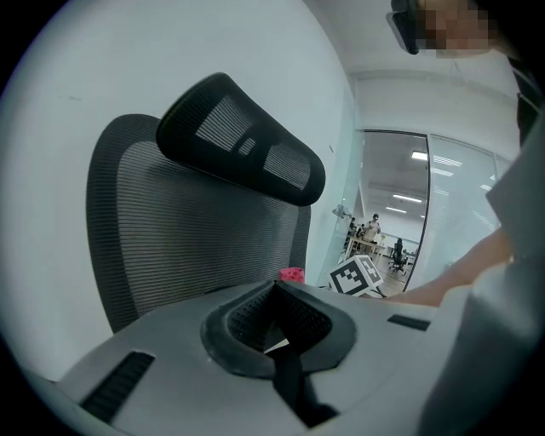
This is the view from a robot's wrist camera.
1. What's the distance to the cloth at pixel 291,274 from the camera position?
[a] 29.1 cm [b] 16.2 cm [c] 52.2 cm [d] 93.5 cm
[a] 29.1 cm
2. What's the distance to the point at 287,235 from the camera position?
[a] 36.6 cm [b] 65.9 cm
[a] 36.6 cm
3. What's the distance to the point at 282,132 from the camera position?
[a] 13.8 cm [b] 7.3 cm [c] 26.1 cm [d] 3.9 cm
[c] 26.1 cm
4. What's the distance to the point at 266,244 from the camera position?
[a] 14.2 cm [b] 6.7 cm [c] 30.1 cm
[c] 30.1 cm
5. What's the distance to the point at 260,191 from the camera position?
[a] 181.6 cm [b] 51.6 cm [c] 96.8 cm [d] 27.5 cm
[d] 27.5 cm
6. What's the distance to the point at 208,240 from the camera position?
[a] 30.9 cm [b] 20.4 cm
[b] 20.4 cm
